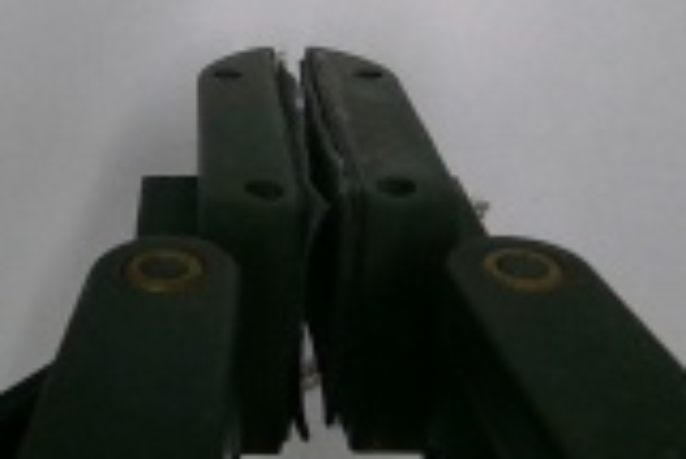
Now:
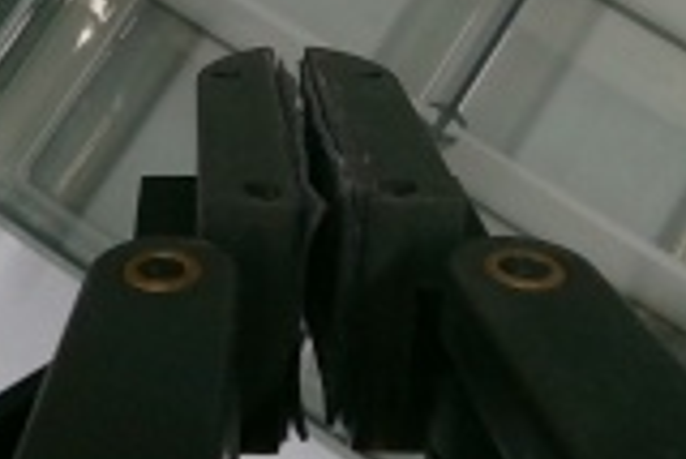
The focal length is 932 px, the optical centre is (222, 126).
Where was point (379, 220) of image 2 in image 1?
on the gripper
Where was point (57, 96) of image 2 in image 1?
out of view
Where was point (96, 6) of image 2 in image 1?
out of view
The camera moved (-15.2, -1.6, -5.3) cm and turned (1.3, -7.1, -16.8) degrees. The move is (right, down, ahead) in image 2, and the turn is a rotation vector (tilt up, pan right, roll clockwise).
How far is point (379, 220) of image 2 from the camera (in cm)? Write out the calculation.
Same point in image 1: it moves with the camera, so can't triangulate
Estimated depth ≈ 7.8 cm
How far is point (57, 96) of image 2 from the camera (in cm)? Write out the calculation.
Same point in image 1: out of view, so can't triangulate
Estimated depth ≈ 18.7 cm
